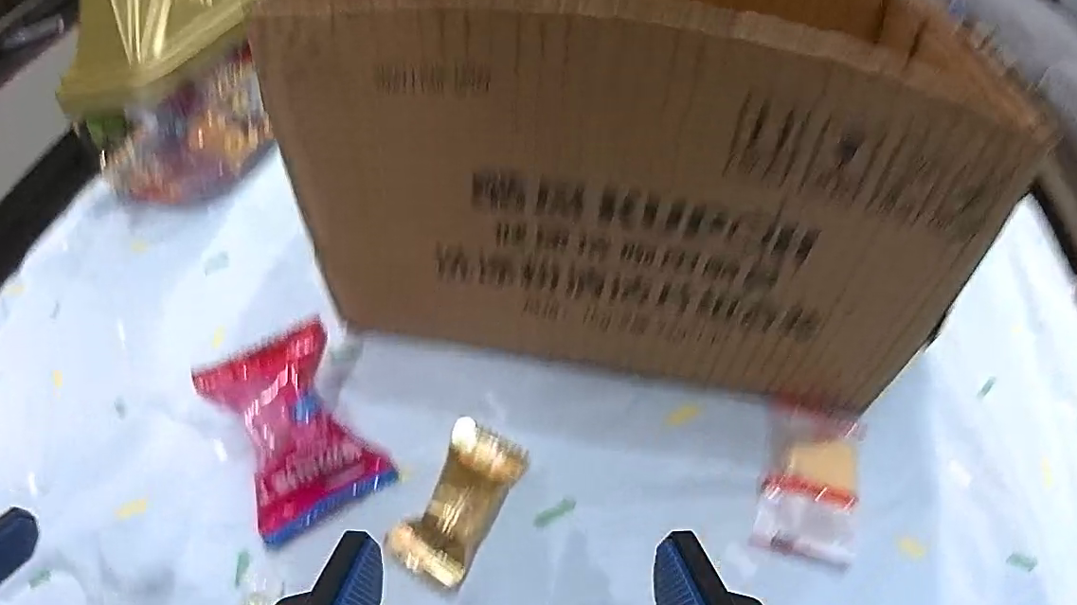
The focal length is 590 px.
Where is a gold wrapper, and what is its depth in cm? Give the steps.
Pixel: (457, 507)
Opposite edges: (416, 574), (495, 434)
Size in pixels = √((495 - 416)² + (574 - 434)²) = 161 px
Actual size ≈ 5.8 cm
Distance = focal length · actual size / size in pixels = 590 · 5.8 / 161 = 21.3 cm
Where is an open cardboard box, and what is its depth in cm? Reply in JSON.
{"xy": [632, 160], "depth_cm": 14.5}
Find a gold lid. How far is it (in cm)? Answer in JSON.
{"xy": [168, 17], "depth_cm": 22.8}
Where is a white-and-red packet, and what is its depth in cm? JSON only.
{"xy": [812, 491], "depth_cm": 19.6}
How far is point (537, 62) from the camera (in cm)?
12.6
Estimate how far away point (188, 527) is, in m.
0.201
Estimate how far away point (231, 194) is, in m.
0.312
